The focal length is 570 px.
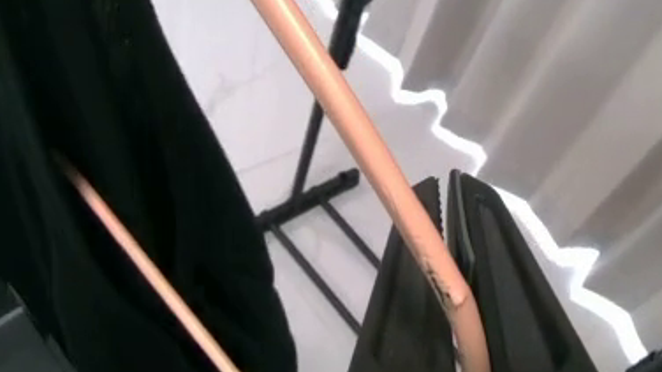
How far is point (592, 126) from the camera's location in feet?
3.676

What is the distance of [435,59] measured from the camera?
4.788 ft

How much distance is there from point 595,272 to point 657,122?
395 mm

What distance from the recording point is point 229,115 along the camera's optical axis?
59.35 inches

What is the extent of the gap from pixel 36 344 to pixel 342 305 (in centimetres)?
92.5

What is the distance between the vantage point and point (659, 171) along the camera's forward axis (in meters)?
1.037

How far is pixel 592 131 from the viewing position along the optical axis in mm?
1125

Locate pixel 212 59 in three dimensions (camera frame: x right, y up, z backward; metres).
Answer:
(-0.320, 0.347, -1.612)

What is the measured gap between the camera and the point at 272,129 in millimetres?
1502

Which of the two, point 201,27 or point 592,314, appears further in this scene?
point 201,27

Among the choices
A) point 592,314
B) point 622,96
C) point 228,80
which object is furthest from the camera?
point 228,80

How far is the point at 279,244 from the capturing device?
4.273 feet

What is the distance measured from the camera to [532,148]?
1266 mm

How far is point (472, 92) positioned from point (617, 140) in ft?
1.280

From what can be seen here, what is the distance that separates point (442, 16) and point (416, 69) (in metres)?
0.181

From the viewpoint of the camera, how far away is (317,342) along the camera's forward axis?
1.188 m

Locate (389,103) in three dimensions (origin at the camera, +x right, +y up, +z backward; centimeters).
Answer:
(16.6, 23.2, -158.9)

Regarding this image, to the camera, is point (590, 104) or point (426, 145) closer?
point (590, 104)

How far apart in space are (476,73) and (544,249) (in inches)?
18.15

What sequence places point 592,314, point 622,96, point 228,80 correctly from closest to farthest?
1. point 622,96
2. point 592,314
3. point 228,80

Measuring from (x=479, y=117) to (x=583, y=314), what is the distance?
1.780 feet

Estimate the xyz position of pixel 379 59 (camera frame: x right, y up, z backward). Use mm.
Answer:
(138, 358, -1612)

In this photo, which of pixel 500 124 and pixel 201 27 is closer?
pixel 500 124
